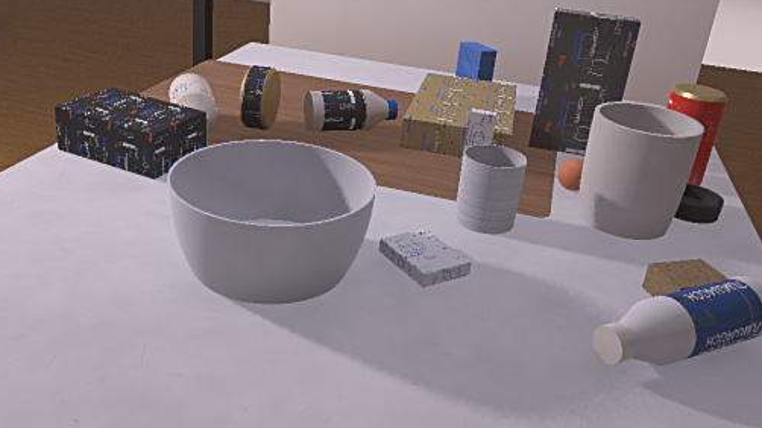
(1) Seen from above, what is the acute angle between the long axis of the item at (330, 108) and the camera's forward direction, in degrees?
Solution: 68
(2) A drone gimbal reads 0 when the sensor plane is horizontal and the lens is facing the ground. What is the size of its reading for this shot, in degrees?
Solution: 64
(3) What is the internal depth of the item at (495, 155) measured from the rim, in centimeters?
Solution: 7.4
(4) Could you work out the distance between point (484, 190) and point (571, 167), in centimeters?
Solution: 17.9
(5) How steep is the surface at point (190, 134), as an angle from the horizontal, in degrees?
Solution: 90
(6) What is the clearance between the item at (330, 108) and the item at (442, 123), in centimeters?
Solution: 1.6
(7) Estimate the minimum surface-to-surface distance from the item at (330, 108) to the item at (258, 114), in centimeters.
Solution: 3.4
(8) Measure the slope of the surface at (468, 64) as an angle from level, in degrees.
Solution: 90
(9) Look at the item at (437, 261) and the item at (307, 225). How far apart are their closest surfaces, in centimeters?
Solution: 2.8
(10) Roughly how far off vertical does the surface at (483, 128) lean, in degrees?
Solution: 0
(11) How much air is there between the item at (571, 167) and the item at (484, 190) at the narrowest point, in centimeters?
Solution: 11.1
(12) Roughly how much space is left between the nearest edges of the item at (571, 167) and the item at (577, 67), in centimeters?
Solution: 10.9
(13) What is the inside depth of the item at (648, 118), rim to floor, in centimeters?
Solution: 11.6
